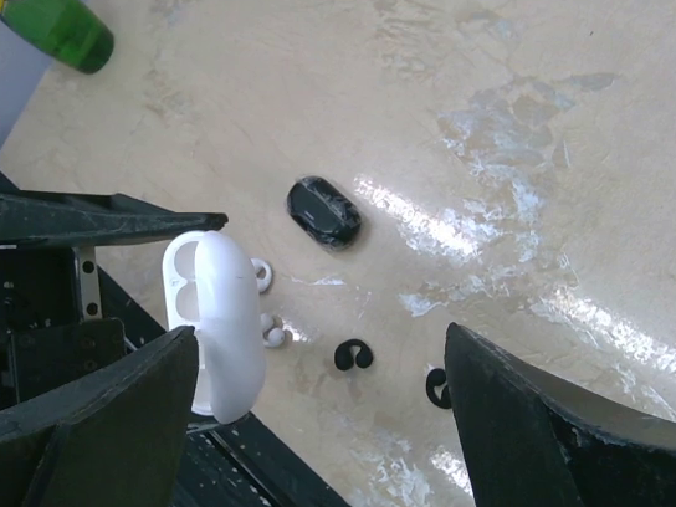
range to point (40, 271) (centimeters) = 21
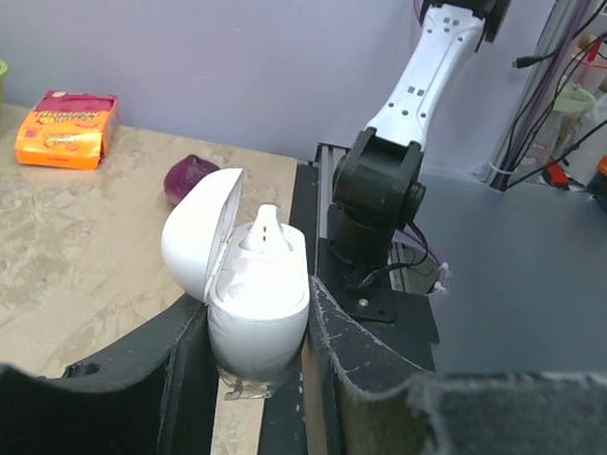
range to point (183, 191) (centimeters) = 52
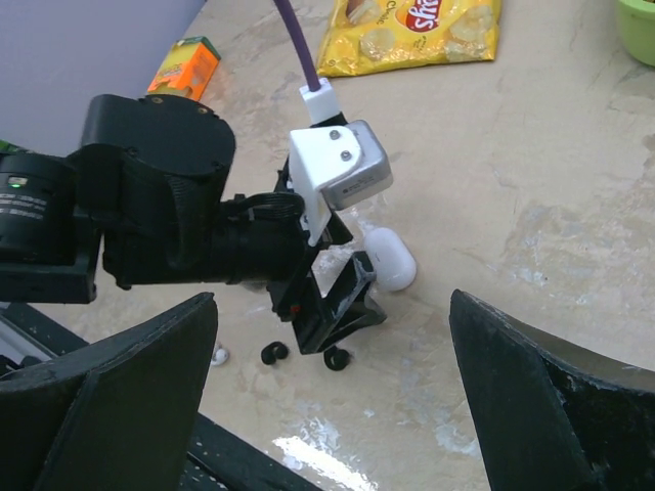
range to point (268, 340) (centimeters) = 42
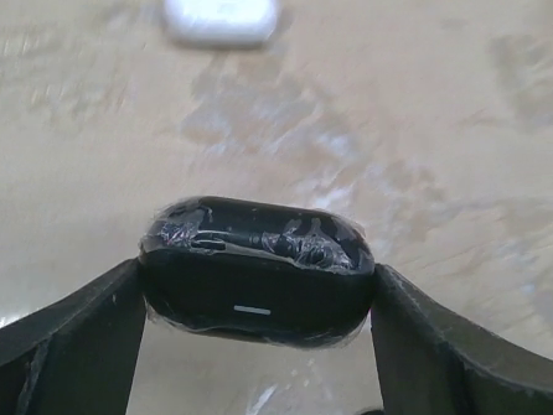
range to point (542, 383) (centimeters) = 6
